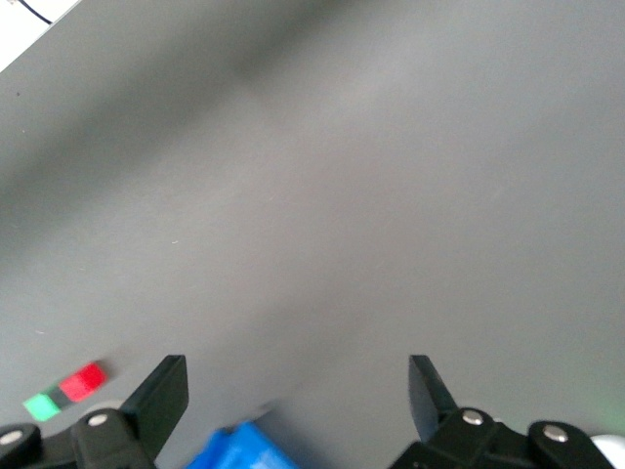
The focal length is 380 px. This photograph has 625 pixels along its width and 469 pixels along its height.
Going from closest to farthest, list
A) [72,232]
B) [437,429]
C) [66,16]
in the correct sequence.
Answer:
[437,429] < [66,16] < [72,232]

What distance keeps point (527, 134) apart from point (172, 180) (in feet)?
1.576

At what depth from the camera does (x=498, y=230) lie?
52.3cm

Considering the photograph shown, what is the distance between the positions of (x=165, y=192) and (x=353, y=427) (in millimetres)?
449

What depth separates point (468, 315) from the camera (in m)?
0.547

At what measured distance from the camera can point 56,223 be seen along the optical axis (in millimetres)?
534

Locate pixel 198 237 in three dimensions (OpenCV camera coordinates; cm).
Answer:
(-16.3, 0.3, 53.0)

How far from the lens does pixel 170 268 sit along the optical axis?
541 millimetres

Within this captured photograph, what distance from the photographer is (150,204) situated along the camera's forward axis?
1.709 feet

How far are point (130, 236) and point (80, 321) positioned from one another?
0.527ft

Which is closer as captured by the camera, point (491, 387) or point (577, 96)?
point (577, 96)

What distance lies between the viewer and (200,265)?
537mm

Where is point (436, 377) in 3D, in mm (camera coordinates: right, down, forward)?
(42, 49, 129)

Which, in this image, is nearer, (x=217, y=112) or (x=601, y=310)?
(x=217, y=112)

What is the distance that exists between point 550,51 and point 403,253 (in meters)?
0.317

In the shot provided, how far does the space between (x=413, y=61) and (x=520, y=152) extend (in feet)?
0.617

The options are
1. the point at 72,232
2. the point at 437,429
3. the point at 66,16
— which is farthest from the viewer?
the point at 72,232

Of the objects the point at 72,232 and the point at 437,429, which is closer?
the point at 437,429

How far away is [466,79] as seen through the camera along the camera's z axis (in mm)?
484

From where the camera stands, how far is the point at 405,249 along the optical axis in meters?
0.532

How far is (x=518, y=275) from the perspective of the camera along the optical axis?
534 mm

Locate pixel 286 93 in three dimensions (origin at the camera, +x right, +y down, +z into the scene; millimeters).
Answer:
(-37, -186, 491)

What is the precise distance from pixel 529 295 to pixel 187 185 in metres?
0.508
